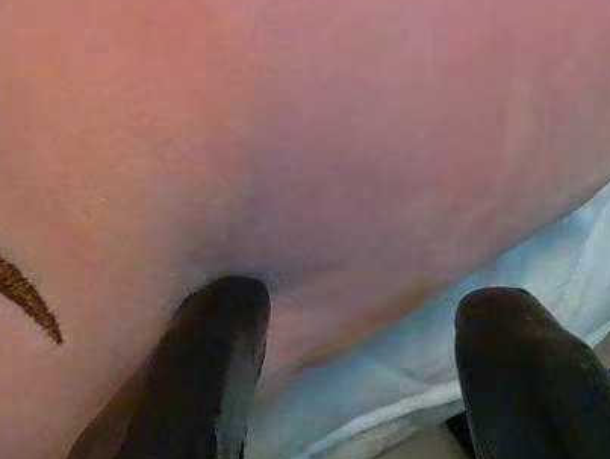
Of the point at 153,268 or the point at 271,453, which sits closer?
the point at 153,268

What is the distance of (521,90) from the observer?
114 mm

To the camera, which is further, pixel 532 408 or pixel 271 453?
pixel 271 453

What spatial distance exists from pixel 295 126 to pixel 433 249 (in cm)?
4.6

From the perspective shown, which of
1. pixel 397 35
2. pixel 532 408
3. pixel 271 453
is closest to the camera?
pixel 532 408

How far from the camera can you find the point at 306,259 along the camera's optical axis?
0.109 meters

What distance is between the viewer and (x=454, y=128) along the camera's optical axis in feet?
0.357

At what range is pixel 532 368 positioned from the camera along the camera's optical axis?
0.074 metres

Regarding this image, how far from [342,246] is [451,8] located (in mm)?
44

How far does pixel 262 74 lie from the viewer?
0.088 m

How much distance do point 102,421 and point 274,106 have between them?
0.049 m

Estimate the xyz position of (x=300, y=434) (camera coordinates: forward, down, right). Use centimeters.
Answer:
(22.3, 7.4, -0.2)

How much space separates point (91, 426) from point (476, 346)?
0.177 ft

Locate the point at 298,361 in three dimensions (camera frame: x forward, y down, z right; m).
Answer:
(0.130, 0.028, -0.001)

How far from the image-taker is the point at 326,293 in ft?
0.389

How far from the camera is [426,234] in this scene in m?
0.119

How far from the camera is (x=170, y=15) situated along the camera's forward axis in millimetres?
82

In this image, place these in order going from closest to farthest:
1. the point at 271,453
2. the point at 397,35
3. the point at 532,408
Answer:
the point at 532,408, the point at 397,35, the point at 271,453

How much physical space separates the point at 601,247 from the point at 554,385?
208 mm

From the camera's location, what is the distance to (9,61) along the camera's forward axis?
77mm

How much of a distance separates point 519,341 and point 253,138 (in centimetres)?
4.6

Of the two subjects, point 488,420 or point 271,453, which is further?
point 271,453

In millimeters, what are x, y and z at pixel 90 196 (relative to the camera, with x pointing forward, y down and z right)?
(84, -4, -29)
